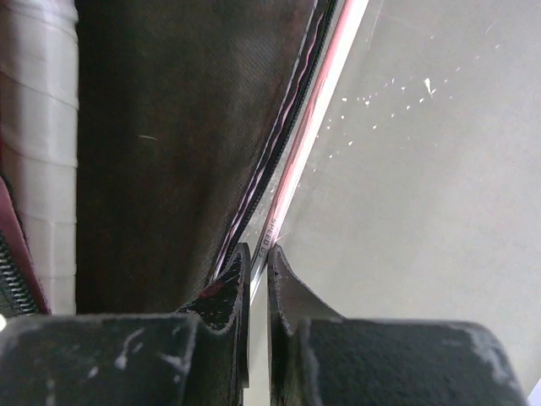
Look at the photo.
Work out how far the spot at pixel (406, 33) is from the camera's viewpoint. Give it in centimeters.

Approx. 21.8 centimeters

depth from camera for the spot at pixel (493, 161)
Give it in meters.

Approx. 0.271 meters

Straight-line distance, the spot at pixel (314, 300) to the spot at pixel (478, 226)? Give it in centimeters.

Approx. 26.7 centimeters

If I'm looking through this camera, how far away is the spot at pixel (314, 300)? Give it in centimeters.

Approx. 8.6 centimeters

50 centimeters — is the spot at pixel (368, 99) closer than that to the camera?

Yes

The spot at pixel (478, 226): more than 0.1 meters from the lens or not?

Yes

